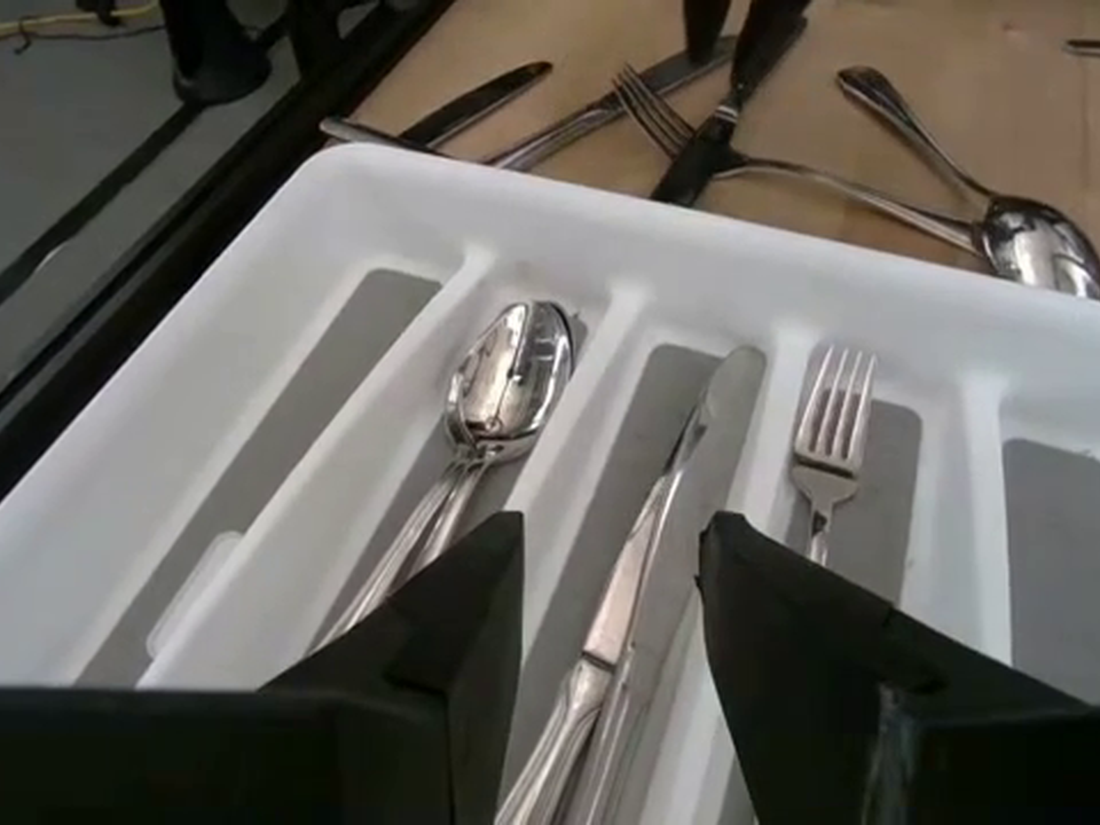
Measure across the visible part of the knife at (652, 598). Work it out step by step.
Real span ≈ 2.2 cm
Edge pixels: (610, 579), (680, 612)
Span in pixels = √((680 − 610)² + (612 − 579)²) = 77 px
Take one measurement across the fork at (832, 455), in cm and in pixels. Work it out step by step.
Real span ≈ 2.2 cm
Edge pixels: (793, 448), (860, 460)
Span in pixels = √((860 − 793)² + (460 − 448)²) = 68 px
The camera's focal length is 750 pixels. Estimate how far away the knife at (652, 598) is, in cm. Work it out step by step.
Distance = focal length × real span ÷ span in pixels = 750 × 2.2 ÷ 77 = 21.4 cm
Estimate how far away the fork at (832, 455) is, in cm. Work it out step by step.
Distance = focal length × real span ÷ span in pixels = 750 × 2.2 ÷ 68 = 24.3 cm
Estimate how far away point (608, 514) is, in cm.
23.1
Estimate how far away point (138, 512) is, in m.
0.228
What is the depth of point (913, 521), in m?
0.225
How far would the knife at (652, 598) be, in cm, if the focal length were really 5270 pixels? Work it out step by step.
Distance = focal length × real span ÷ span in pixels = 5270 × 2.2 ÷ 77 = 150.6 cm
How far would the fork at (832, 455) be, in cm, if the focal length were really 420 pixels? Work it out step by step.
Distance = focal length × real span ÷ span in pixels = 420 × 2.2 ÷ 68 = 13.6 cm
